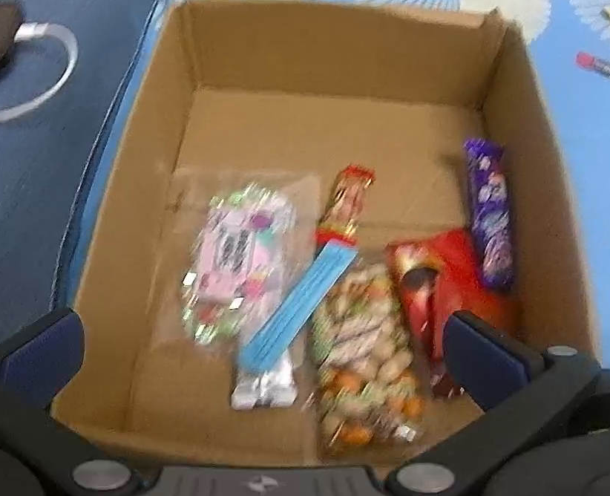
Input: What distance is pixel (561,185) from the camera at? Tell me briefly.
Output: Somewhere near 0.321 m.
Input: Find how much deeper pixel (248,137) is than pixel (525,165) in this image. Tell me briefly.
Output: 0.074 m, approximately.
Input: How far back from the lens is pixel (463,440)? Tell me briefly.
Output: The depth is 0.072 m.
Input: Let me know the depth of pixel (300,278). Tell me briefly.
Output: Looks like 0.367 m.
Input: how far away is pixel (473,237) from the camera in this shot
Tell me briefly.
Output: Depth: 0.394 m.
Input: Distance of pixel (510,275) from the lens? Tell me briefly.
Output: Close to 0.378 m.
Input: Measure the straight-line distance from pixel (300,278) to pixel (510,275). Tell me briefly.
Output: Straight line: 0.151 m.
